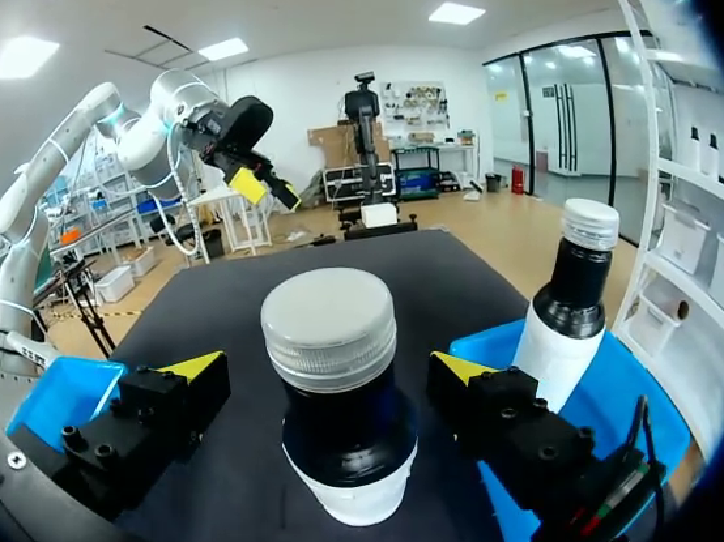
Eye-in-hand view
**Let me check the distance from pixel (429, 268) to pixel (514, 118). [meters] A rough figure will do. Number only.**
4.5

**I want to know how far pixel (392, 139) is from pixel (403, 184). [meters] A rough figure will do. Number only.**
0.8

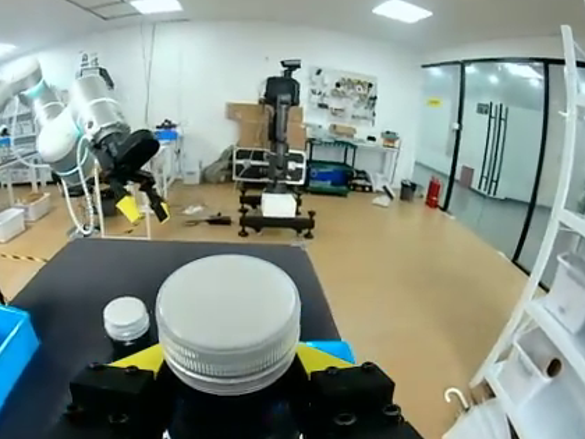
**Let me check the distance from pixel (55, 234) to pixel (367, 170). [meters] A rough figure will do. Number only.**
4.3

**I want to know how far pixel (75, 21) is from pixel (470, 239). [meters] A rough figure will do. Number only.**
5.7

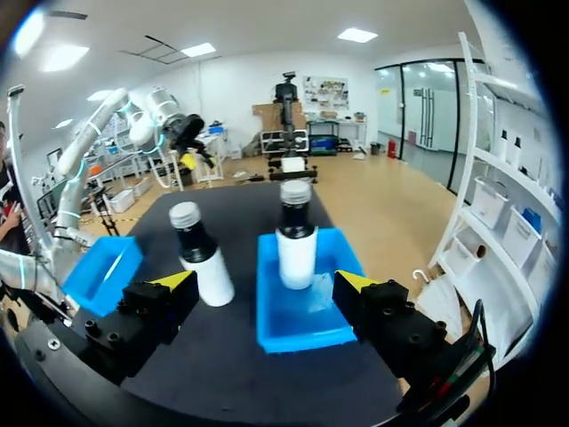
**Let me check the distance from pixel (340, 336) to pixel (291, 59). [meters] A rough figure will do. Number only.**
4.7

**I want to know how far pixel (297, 52) is from pixel (366, 123). [meters] A rough figure will do. Number only.**
2.4

